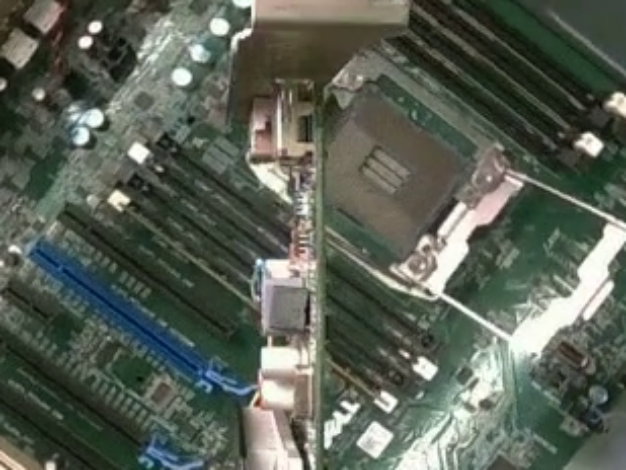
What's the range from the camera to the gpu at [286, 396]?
Maybe 15.1 cm.
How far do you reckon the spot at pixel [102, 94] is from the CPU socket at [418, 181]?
14.0 cm
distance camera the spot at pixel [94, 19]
That's 33.7 cm.
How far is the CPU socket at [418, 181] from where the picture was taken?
Approximately 34.9 cm.
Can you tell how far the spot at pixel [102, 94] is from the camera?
Approximately 33.8 cm.
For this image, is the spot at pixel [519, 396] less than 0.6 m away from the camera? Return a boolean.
true
